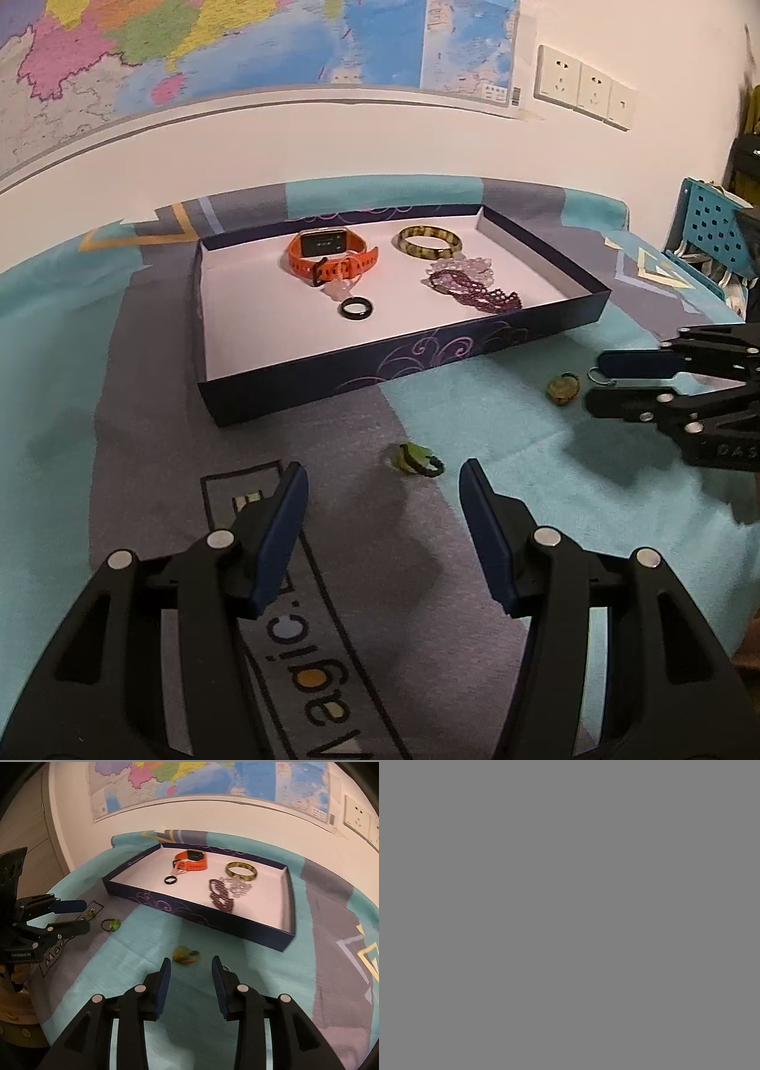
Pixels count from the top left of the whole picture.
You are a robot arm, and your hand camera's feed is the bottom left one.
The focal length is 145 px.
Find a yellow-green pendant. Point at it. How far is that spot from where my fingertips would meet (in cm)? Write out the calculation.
Where the fingertips would meet: at (191, 965), depth ≈ 12.9 cm
Yellow-green pendant: at (185, 955), depth ≈ 13.9 cm
Ahead = object depth - fingertip depth = 13.9 - 12.9 = 1.0 cm
Right of the fingertips ≈ -0.6 cm
Down from the fingertips ≈ -0.8 cm
Straight-line distance = √(ahead² + right² + down²) = √(1.0² + (-0.6)² + (-0.8)²) = 1.4 cm
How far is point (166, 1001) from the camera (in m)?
0.117
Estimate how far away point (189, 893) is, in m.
0.214
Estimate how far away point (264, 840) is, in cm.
27.2
